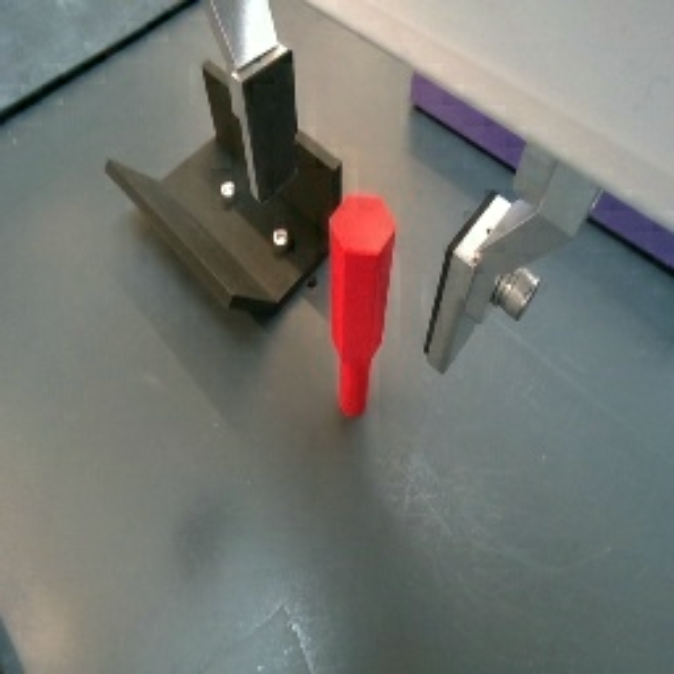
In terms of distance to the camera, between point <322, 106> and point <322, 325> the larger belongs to point <322, 106>.
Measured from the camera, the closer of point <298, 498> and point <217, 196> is point <298, 498>.
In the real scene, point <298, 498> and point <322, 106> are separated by 0.236 m, point to point.
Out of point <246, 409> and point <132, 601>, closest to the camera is point <132, 601>.
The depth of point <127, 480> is 0.207 m.
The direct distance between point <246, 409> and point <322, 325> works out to 0.058 m.
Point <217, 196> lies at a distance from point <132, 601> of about 0.189 m.
